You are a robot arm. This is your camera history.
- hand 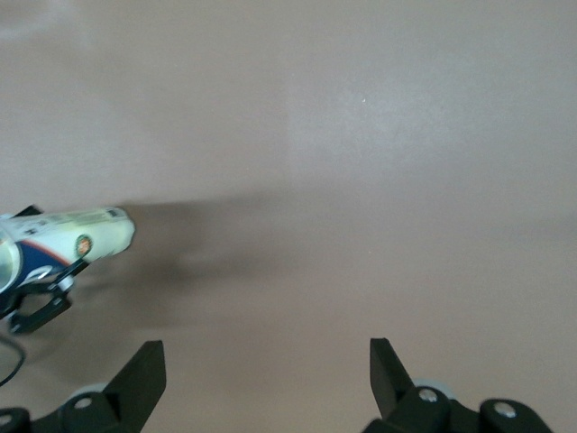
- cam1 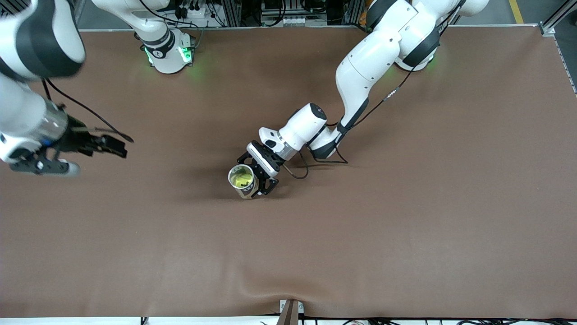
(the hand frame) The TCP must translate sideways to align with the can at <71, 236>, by twenty-four centimetres to the left.
